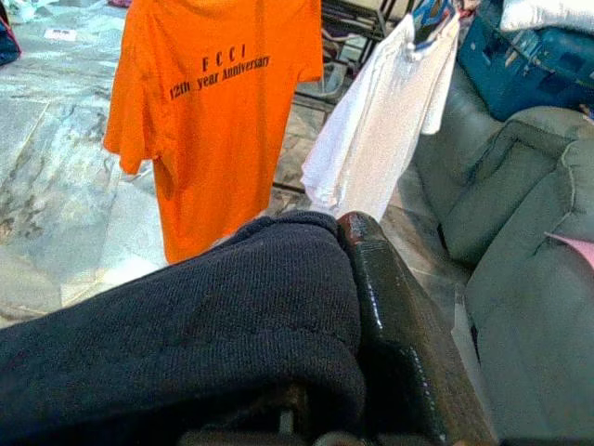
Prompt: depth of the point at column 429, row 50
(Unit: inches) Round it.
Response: 25 inches

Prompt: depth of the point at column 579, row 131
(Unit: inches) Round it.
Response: 32 inches

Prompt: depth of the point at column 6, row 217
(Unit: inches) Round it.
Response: 40 inches

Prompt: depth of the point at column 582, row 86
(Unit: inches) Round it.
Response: 39 inches

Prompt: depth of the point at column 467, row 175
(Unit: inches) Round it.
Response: 46 inches

